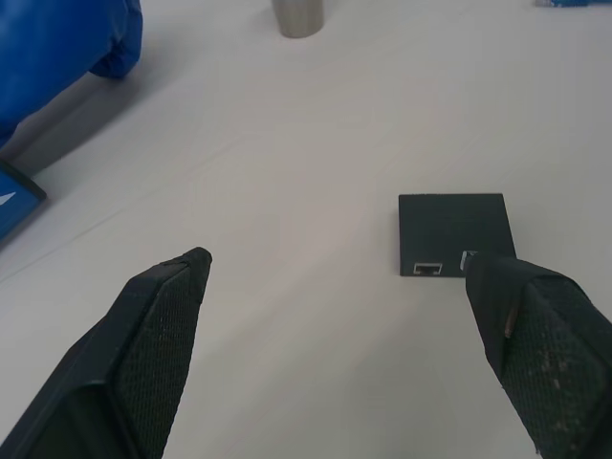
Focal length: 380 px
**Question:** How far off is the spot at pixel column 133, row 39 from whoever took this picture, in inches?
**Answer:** 13.5 in or so.

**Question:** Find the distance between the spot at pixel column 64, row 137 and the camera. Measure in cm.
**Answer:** Approximately 34.1 cm.

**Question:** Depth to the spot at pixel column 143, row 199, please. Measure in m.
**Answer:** About 0.280 m.

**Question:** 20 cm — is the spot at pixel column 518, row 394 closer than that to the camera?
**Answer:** yes

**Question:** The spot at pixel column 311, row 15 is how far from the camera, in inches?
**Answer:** 13.7 in.

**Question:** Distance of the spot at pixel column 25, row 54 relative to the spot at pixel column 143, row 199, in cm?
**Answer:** Somewhere around 12.7 cm.

